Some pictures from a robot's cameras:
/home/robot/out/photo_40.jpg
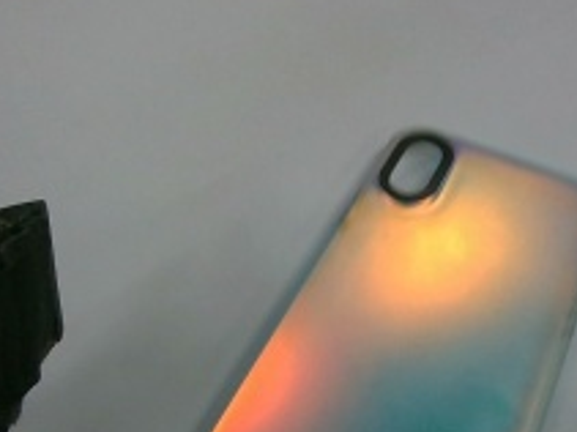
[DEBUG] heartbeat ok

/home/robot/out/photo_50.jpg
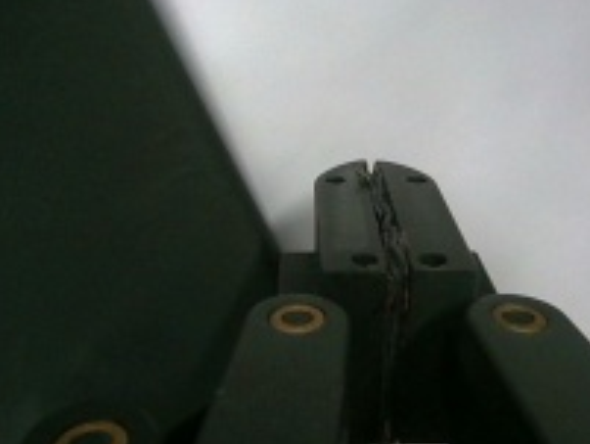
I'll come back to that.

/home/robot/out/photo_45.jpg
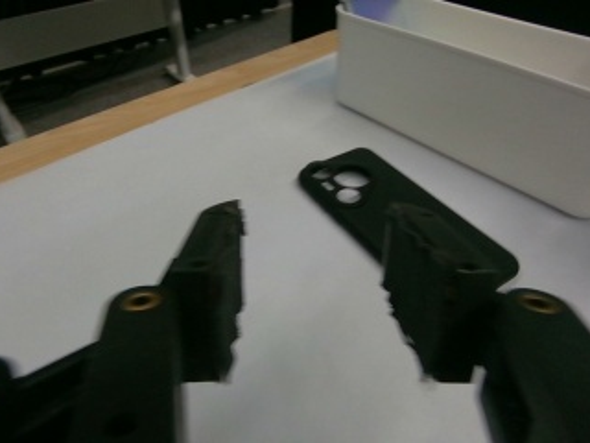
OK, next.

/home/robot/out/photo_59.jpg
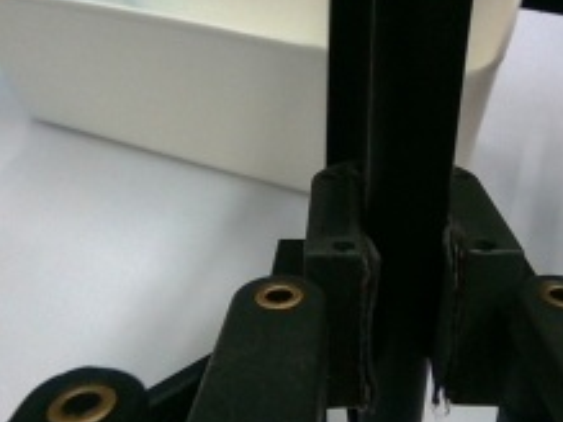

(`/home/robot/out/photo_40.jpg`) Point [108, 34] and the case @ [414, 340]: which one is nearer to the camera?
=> the case @ [414, 340]
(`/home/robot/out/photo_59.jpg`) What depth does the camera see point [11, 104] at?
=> approximately 36.8 cm
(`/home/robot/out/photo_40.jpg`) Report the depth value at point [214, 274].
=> approximately 19.0 cm
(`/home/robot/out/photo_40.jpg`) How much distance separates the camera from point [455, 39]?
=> approximately 24.7 cm
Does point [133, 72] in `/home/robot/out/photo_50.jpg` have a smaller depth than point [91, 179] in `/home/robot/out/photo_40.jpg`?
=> yes
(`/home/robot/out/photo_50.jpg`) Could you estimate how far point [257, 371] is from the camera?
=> approximately 6.5 cm
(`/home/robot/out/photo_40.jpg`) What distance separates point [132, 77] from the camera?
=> approximately 24.1 cm
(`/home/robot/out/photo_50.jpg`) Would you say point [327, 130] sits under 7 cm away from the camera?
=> no
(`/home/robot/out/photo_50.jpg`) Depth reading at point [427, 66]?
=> approximately 12.7 cm
